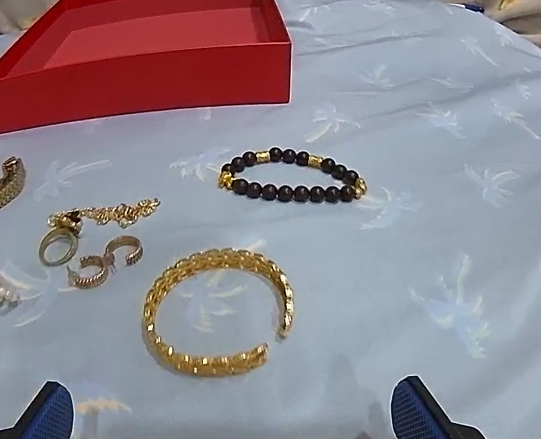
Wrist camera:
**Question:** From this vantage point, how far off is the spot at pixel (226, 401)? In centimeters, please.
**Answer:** That's 13.4cm.

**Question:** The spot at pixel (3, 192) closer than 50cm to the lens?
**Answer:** yes

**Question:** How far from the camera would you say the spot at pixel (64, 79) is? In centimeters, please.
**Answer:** Maybe 27.5cm.

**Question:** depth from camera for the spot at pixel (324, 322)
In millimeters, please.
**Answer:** Its depth is about 161mm.

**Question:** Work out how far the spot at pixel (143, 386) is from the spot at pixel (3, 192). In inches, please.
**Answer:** Roughly 6.2in.

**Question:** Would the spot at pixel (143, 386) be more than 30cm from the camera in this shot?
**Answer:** no

